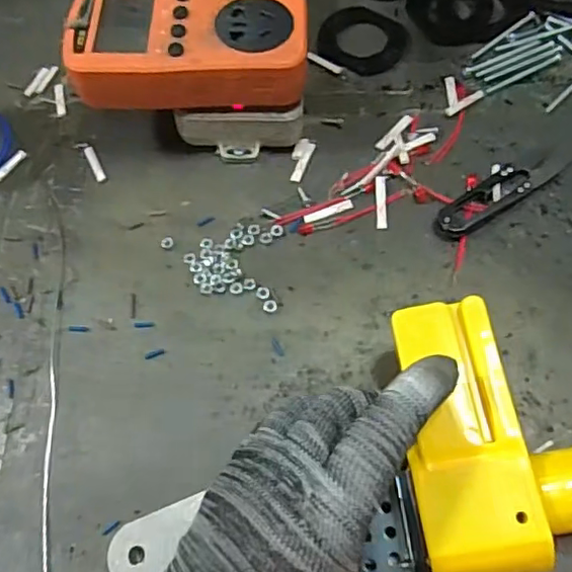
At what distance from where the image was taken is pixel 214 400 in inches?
12.10

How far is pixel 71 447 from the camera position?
303 millimetres

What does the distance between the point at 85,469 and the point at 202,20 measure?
0.242 meters

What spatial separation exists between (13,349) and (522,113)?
13.20 inches

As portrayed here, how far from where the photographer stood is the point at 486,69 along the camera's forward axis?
1.265ft

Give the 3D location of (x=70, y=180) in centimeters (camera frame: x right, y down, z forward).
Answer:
(-13.5, -6.6, 37.1)

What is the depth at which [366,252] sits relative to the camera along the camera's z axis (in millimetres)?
339

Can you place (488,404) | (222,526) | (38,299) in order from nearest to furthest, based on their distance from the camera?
(222,526)
(488,404)
(38,299)

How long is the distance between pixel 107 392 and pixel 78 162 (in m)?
0.151

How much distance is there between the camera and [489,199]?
0.343m

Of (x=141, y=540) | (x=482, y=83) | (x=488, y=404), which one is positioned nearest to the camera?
(x=488, y=404)

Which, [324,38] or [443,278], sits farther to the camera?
[324,38]

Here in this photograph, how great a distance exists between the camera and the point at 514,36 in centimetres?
39.3

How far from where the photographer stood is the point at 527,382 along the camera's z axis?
30.4 centimetres

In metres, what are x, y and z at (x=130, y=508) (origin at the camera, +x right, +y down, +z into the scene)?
(-0.076, 0.109, 0.292)

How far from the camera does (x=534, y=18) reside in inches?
15.61

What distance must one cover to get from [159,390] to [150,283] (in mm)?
63

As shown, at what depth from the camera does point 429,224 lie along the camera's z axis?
34.2 cm

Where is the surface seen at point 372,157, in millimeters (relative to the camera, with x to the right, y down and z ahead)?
(53, -79, 360)

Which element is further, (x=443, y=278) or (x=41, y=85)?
(x=41, y=85)

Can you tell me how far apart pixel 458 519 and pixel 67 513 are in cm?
18.6

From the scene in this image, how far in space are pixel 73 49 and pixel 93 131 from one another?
7.5 cm

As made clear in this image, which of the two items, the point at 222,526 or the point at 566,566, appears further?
the point at 566,566
